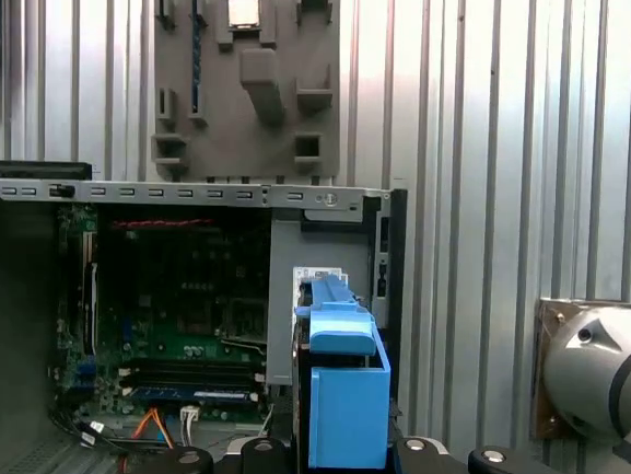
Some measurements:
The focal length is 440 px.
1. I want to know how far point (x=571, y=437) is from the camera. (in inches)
19.5 in
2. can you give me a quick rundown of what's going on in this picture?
an open computer case sits in front of a ridged metallic-looking wall, with a green circuit board and some cables visible inside. a bright blue piece is in front of the case near the bottom of the view, and a gray molded tray-like part is above the case. off to the right there's a rounded silvery object on a brownish plate.
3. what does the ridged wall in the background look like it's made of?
corrugated metal
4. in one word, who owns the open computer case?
unknown
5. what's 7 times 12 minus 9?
it's 75
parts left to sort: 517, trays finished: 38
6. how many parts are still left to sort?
there are 517 parts left to sort.
